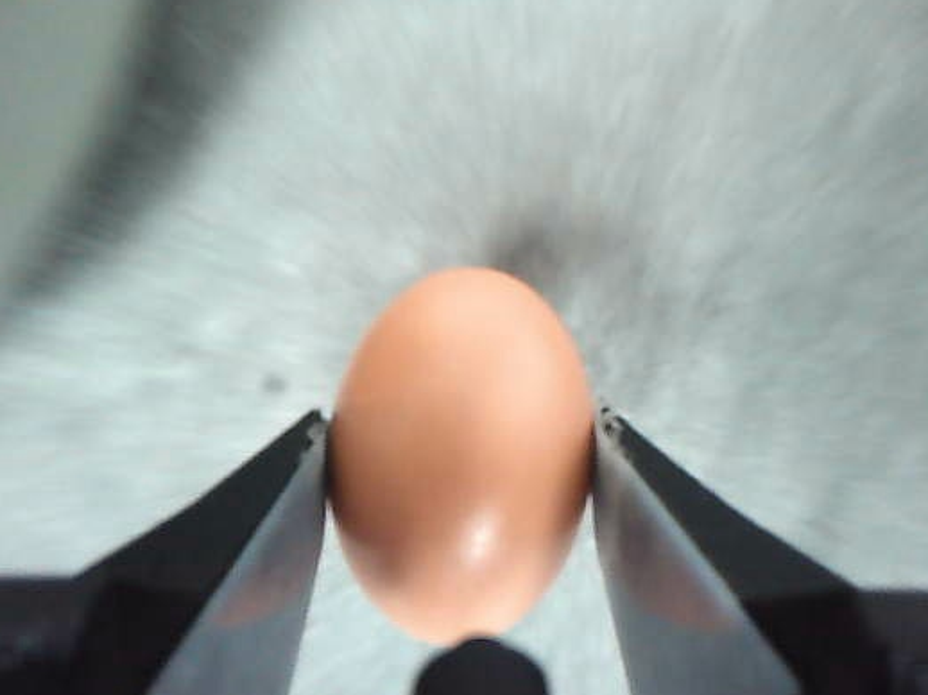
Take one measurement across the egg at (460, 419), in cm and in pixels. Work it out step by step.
Real size ≈ 5.6 cm
Edges: (460, 269), (460, 638)
Size in pixels = 638 - 269 = 369 px
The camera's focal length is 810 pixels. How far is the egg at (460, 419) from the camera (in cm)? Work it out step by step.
Depth = focal length * real size / size in pixels = 810 * 5.6 / 369 = 12.3 cm
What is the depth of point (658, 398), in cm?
17.2
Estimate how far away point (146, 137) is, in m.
0.184
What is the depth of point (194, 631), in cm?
7.7
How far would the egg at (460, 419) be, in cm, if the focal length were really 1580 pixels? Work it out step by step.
Depth = focal length * real size / size in pixels = 1580 * 5.6 / 369 = 24.0 cm
